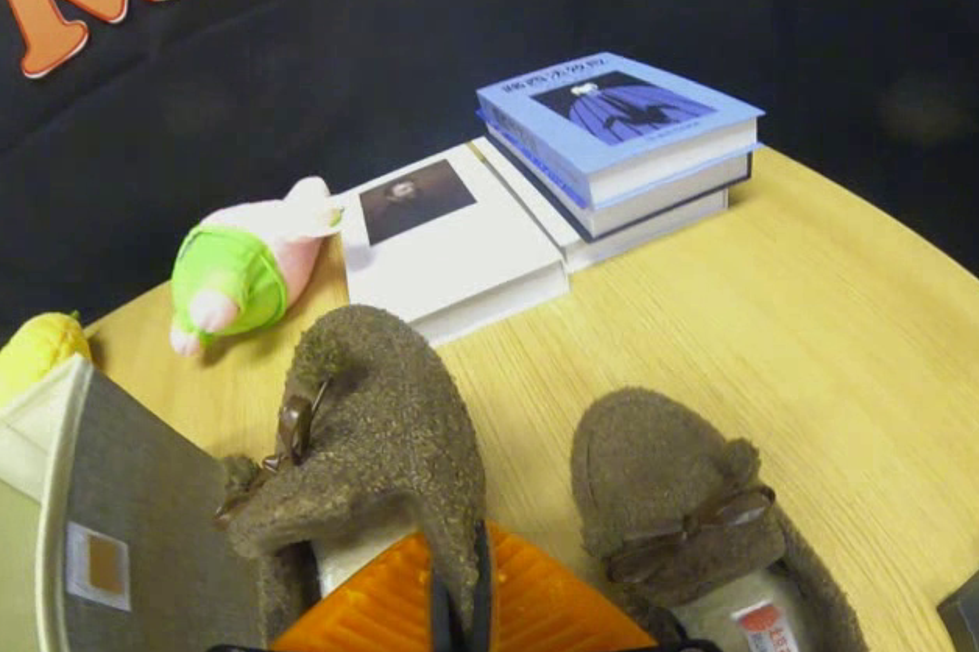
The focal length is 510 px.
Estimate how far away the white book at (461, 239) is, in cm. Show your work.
Physical span ~ 16.1 cm
Endpoints: (348, 286), (527, 212)
Apparent span = sqrt((527 - 348)**2 + (286 - 212)**2) = 194 px
Distance from the camera = focal length * physical span / apparent span = 510 * 16.1 / 194 = 42.3 cm
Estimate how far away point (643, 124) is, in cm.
33.4
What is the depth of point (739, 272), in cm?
33.2
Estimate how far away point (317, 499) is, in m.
0.126
